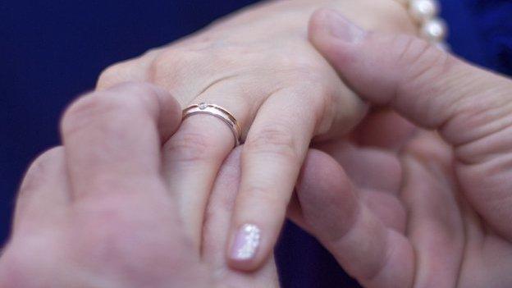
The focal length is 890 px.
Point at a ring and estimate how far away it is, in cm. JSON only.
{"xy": [217, 114], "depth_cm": 30.3}
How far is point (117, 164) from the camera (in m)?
0.243
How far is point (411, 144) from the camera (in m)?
0.409
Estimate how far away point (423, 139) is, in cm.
40.9
